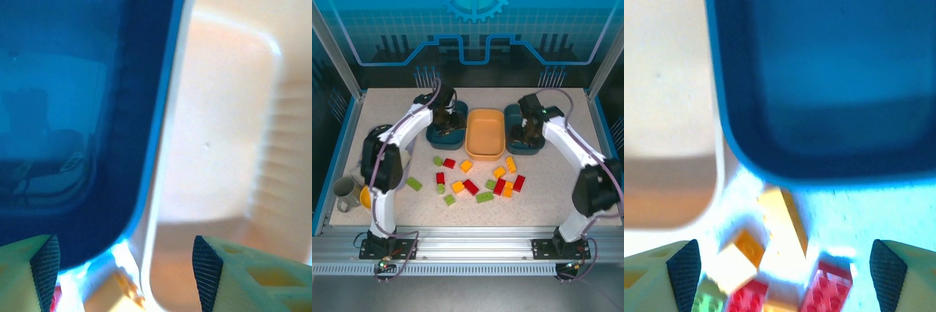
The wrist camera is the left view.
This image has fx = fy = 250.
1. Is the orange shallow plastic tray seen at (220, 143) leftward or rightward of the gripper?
Right.
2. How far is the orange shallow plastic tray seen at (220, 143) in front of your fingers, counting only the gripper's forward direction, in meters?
0.150 m.
